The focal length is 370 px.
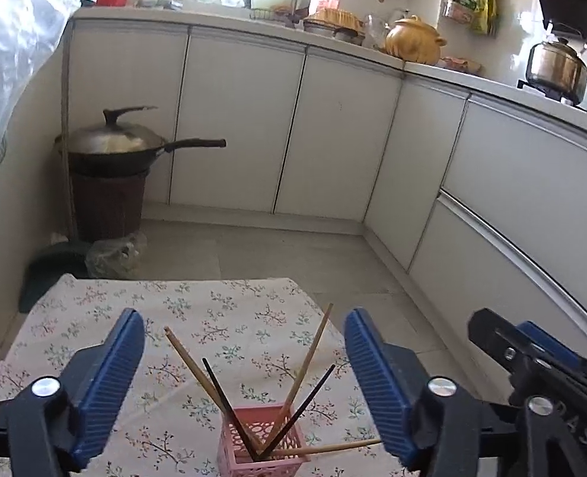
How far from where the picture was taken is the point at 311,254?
139.2 cm

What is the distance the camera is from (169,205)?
1298mm

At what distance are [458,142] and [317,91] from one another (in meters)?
0.520

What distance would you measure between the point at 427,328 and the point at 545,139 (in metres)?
0.693

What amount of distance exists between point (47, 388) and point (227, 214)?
1.337m

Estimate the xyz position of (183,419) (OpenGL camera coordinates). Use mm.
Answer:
(-131, -230, -405)

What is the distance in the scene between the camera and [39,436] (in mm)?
58

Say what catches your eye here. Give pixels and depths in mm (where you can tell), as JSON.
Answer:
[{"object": "floral cloth", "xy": [152, 323]}, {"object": "lidded wok", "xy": [123, 145], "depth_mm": 874}, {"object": "pink lattice holder", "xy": [260, 453], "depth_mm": 326}]

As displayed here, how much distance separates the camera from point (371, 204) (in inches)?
59.00

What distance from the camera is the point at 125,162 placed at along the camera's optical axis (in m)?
0.886

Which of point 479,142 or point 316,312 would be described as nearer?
point 316,312

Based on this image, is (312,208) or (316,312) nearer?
(316,312)

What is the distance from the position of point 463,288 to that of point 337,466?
73.7 centimetres

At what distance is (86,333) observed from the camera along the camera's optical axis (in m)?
0.469

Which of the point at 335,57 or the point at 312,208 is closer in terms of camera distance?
the point at 335,57

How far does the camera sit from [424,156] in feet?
3.828

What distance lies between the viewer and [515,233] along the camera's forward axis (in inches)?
31.51

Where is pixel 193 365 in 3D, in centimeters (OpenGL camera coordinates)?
(-8.2, -10.9, -28.9)
